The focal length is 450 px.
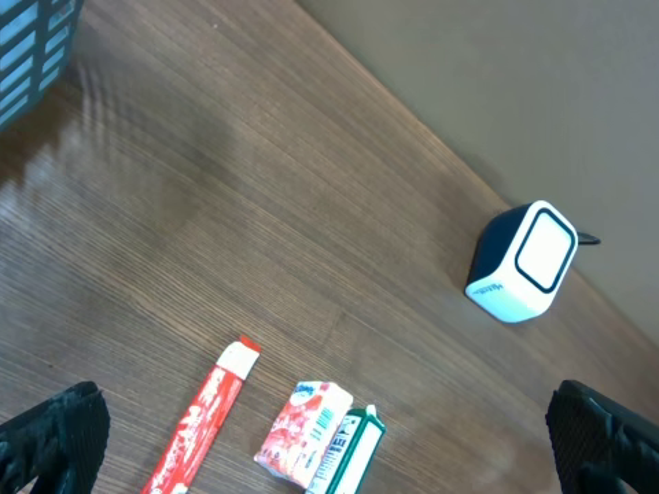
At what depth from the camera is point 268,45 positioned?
0.467m

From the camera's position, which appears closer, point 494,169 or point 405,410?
point 405,410

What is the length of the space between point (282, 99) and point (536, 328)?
0.427 metres

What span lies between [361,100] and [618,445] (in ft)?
1.610

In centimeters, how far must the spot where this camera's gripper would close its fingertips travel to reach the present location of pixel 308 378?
30.8

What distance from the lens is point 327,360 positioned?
16.02 inches

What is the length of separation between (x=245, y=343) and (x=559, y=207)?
1.499 ft

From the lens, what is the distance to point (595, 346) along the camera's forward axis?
641mm

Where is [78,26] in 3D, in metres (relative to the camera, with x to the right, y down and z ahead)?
(-0.208, -0.183, 0.367)

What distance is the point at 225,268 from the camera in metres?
0.379

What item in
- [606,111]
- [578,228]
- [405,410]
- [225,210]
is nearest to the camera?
[225,210]

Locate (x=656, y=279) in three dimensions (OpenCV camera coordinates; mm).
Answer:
(459, 45, 618)

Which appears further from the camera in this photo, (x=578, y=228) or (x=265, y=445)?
(x=578, y=228)

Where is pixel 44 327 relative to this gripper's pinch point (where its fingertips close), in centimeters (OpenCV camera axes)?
(-19.2, 2.0, 20.4)

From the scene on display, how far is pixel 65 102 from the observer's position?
34.5cm

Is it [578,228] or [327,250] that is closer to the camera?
[327,250]

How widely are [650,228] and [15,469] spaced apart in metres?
0.671

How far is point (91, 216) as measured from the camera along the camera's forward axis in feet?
1.093

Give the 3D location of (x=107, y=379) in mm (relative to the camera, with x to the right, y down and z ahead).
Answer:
(-156, 93, 311)

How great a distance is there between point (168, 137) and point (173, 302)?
0.142 m

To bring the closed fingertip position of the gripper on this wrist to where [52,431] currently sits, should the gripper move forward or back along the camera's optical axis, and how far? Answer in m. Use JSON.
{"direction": "back", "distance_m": 0.018}

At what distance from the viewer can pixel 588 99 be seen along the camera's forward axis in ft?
1.524

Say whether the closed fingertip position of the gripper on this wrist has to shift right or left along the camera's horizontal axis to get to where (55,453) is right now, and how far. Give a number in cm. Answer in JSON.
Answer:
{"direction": "left", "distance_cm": 4.8}

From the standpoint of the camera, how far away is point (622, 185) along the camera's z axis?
1.729 ft

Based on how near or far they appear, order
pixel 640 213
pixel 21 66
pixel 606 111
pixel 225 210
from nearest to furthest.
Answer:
pixel 21 66, pixel 225 210, pixel 606 111, pixel 640 213

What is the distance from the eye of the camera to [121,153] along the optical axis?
0.357 meters

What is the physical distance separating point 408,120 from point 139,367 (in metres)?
0.411
